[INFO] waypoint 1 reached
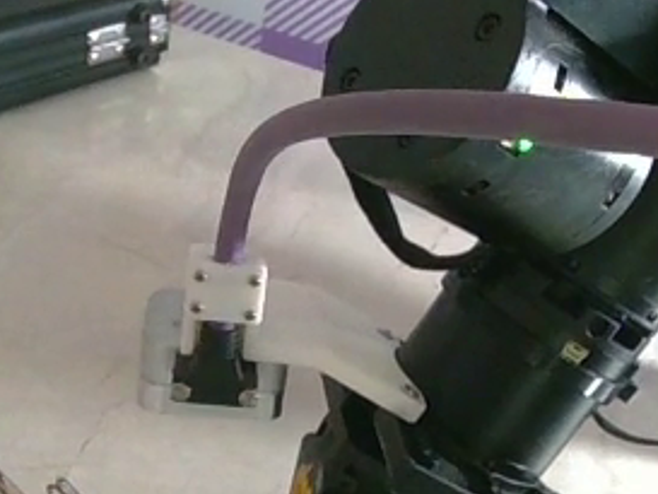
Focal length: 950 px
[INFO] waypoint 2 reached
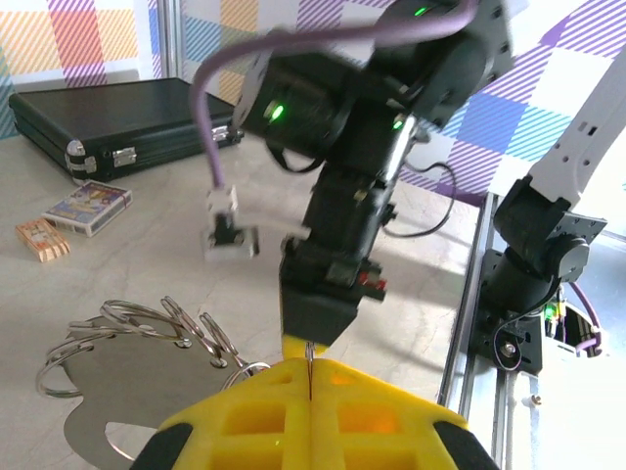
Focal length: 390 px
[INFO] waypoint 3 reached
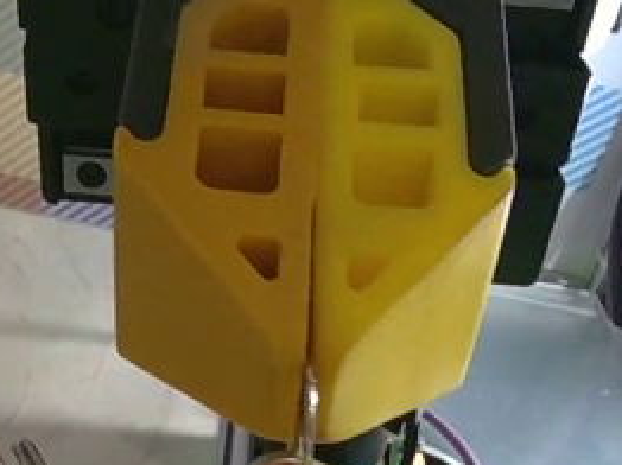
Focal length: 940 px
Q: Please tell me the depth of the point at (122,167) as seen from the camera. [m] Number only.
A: 0.110
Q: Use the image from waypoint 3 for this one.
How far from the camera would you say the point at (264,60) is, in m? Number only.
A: 0.123
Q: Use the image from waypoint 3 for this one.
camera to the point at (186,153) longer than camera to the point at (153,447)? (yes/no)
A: No
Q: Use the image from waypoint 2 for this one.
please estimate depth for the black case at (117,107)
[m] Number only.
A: 0.596
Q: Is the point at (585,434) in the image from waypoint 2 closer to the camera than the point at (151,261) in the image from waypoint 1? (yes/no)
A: Yes
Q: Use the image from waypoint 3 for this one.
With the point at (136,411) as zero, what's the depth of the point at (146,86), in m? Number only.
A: -0.409
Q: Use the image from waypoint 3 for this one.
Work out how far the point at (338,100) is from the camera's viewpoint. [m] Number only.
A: 0.120
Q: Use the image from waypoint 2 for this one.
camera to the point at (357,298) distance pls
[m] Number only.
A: 0.267
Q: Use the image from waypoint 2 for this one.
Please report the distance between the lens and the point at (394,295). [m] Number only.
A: 0.445
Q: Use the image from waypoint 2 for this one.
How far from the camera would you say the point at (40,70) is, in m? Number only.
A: 0.641
